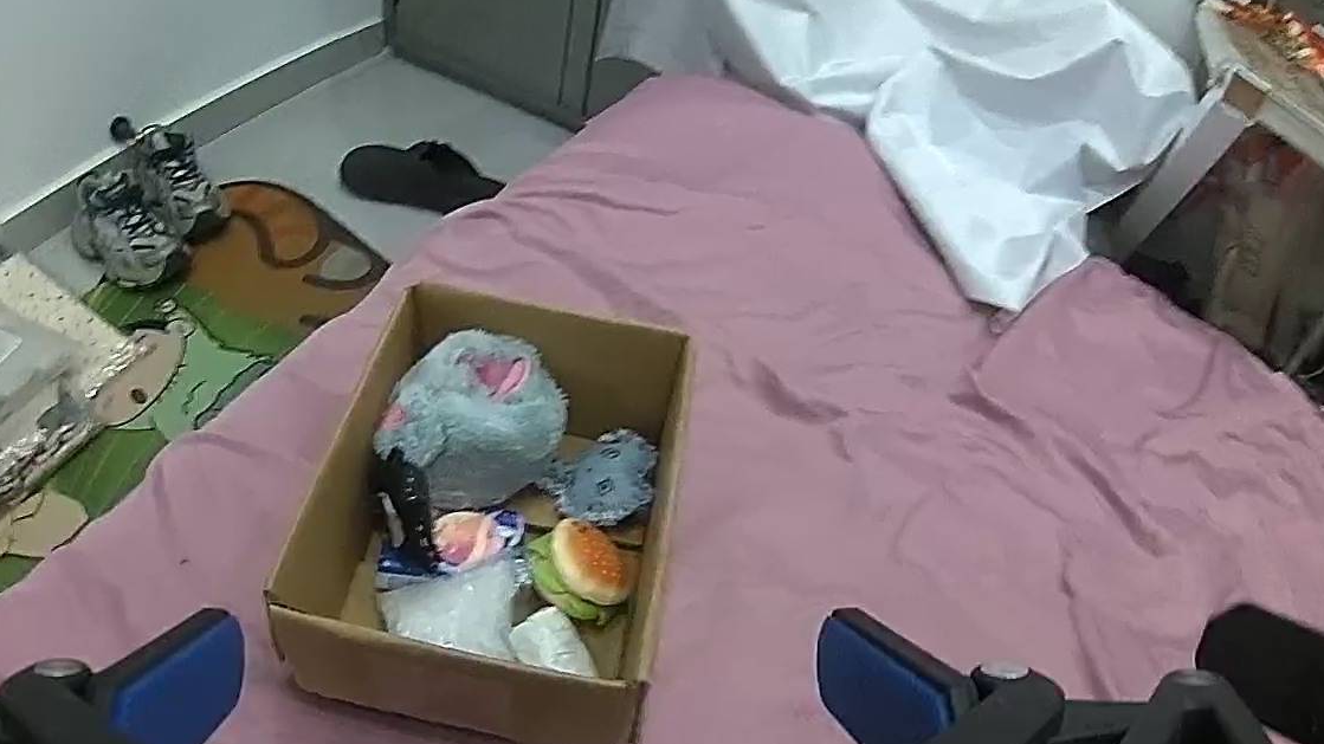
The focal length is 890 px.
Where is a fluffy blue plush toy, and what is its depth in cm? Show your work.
Pixel: (480, 414)
Opposite edges: (418, 362), (535, 479)
Apparent size = √((535 - 418)² + (479 - 362)²) = 165 px
Physical size ≈ 8.1 cm
Depth = focal length × physical size / apparent size = 890 × 8.1 / 165 = 43.7 cm
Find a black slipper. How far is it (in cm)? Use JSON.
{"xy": [427, 174], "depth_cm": 134.2}
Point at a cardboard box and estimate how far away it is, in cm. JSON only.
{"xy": [618, 372], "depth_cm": 45.8}
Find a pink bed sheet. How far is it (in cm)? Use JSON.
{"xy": [1052, 490], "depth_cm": 49.1}
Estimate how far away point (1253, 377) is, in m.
0.58
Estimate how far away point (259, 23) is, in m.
1.43
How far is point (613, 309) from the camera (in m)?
0.57
